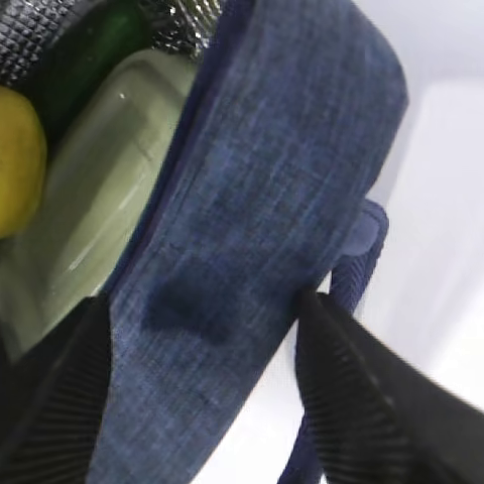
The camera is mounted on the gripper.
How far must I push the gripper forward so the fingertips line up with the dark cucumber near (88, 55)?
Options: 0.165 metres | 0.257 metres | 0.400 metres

0.165 metres

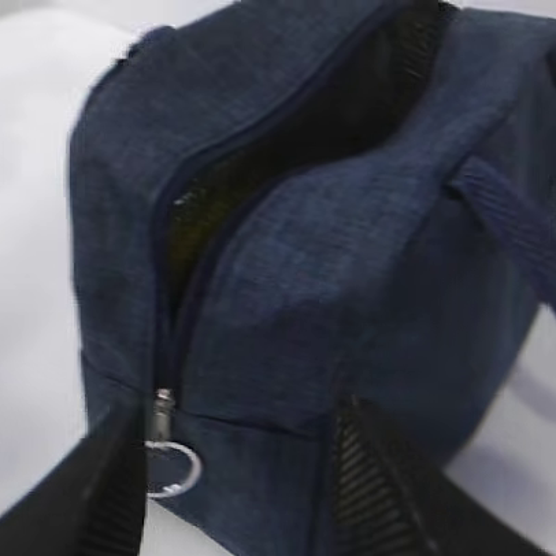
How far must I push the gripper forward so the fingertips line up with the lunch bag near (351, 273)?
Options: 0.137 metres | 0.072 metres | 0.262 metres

0.072 metres

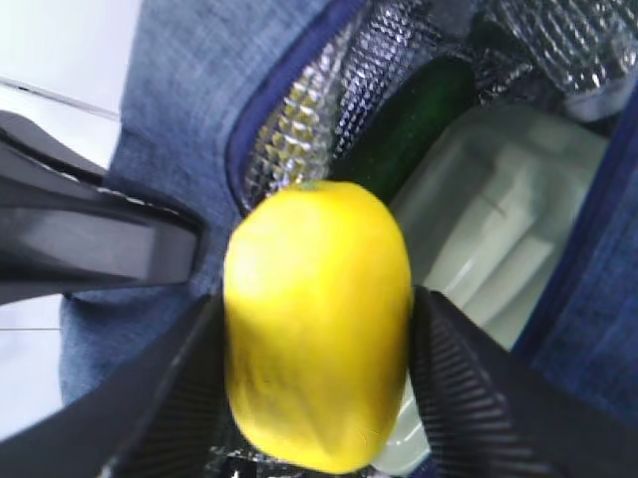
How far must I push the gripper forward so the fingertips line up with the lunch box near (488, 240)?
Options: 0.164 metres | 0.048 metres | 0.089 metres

0.048 metres

